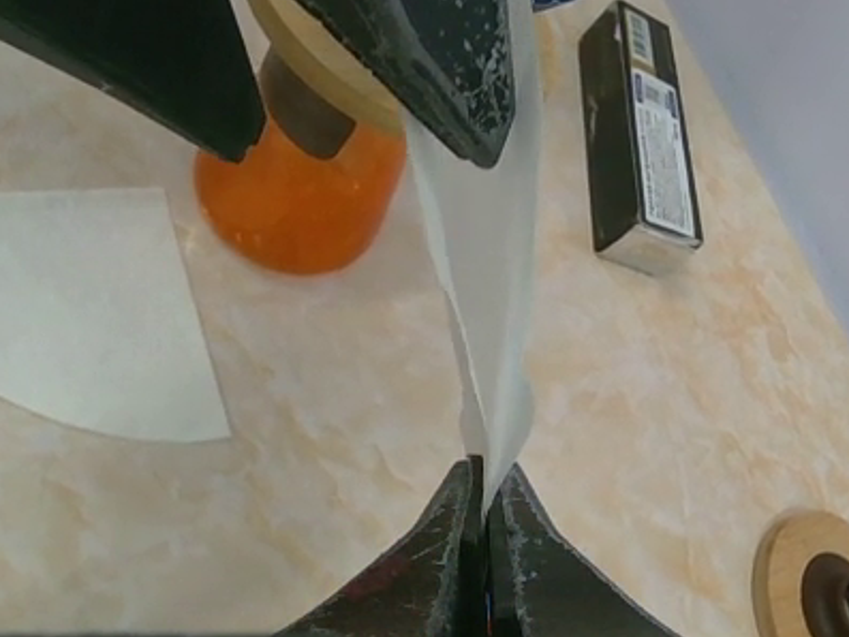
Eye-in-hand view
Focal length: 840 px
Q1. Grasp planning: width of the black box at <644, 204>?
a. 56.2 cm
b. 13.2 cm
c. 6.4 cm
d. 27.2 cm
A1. c

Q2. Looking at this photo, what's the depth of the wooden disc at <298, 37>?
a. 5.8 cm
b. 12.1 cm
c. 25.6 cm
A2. c

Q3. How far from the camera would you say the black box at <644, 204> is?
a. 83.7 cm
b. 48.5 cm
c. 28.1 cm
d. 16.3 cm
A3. b

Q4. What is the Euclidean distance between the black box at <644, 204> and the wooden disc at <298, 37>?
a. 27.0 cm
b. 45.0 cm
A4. a

